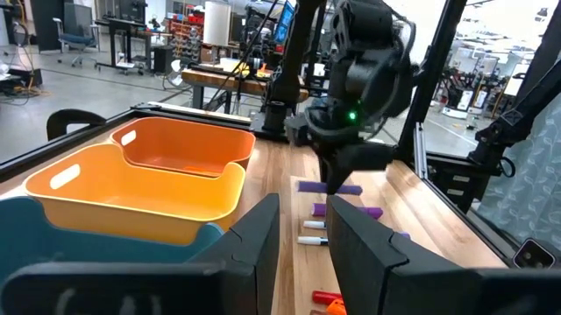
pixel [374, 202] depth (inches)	21.6
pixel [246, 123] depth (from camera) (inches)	32.7
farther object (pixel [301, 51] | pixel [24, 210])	pixel [301, 51]
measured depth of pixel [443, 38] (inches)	27.6
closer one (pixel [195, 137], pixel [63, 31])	pixel [195, 137]
